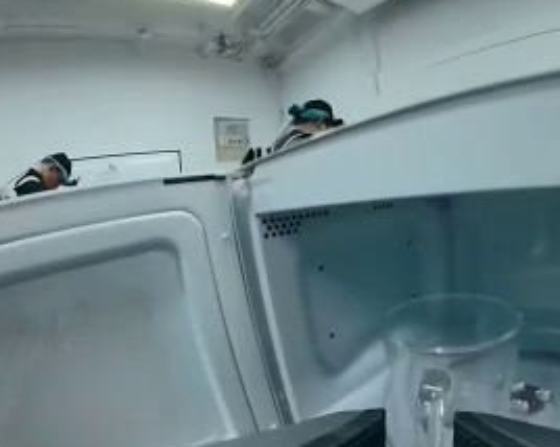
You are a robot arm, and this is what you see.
Question: Depth to the spot at pixel column 130, row 285, please.
Answer: 0.22 m

Question: Distance of the spot at pixel column 151, row 103 relative to the spot at pixel column 441, row 38?
Answer: 3.10 m

Question: does the spot at pixel column 435, row 228 sit closer to the lens than the spot at pixel column 220, row 63 does
Reply YES or NO.
Answer: YES

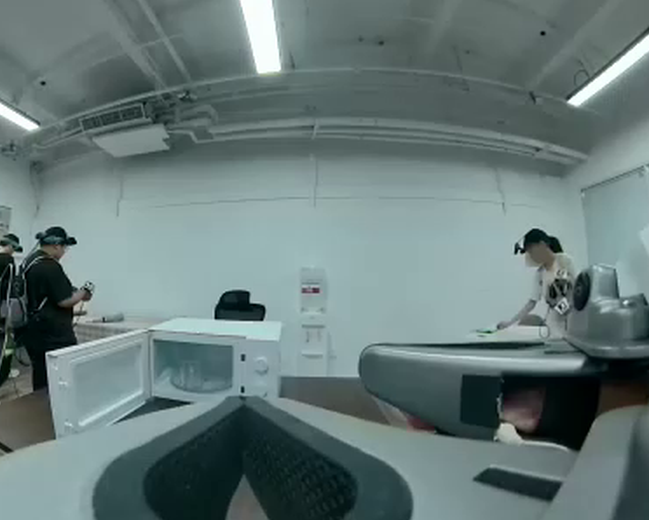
Question: Depth to the spot at pixel column 280, row 84, please.
Answer: 2.61 m

Question: Distance of the spot at pixel column 379, row 225 relative to the microwave at column 215, row 353?
Answer: 2.58 m

Question: does the spot at pixel column 379, row 225 sit closer to the lens than the microwave at column 215, row 353 does
Reply YES or NO.
Answer: NO

